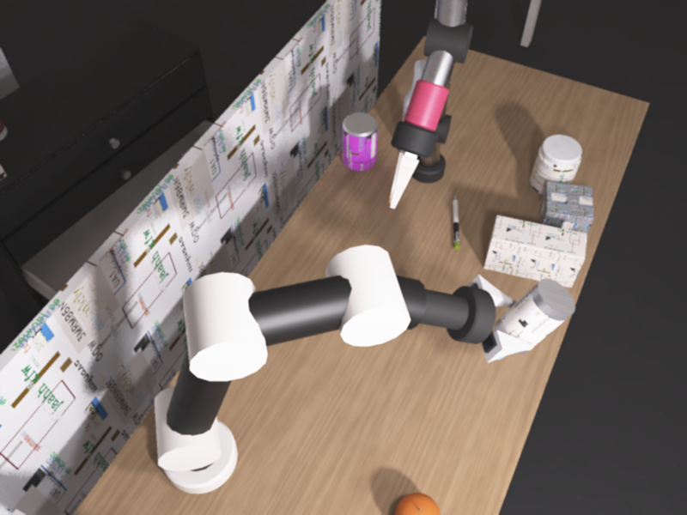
Point (675, 82) is farther from the camera than the pen @ (456, 224) by 1.33 m.
Along the camera's viewing axis, the box @ (567, 207) is 1.34 m out.
The can @ (359, 141) sits 1.42 m from the camera.
Of point (574, 196) and point (226, 443), the one with the larger depth is point (574, 196).
In camera coordinates, the jar @ (556, 162) has a depth of 1.37 m.
Measured from the camera, point (617, 230) is 2.26 m away.
